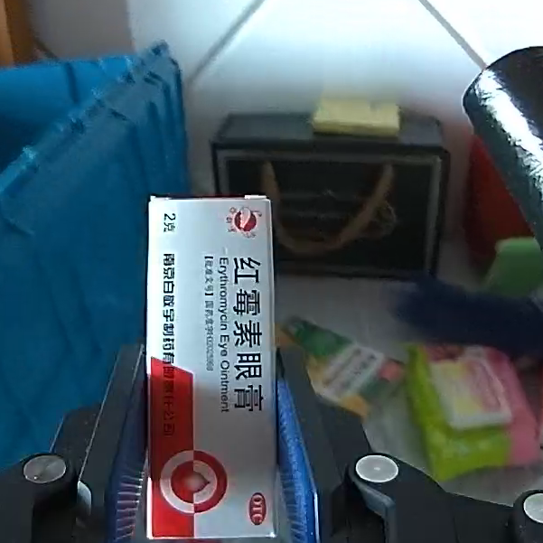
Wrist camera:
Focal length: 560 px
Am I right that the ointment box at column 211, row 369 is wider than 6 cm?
nope
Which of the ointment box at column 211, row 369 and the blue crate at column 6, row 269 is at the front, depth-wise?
ointment box
